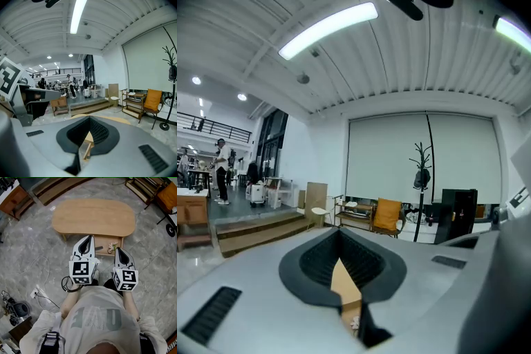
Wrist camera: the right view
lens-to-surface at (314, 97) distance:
193 cm
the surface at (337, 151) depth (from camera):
226 cm
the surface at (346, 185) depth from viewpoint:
234 cm
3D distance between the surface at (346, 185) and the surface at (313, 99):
216 cm
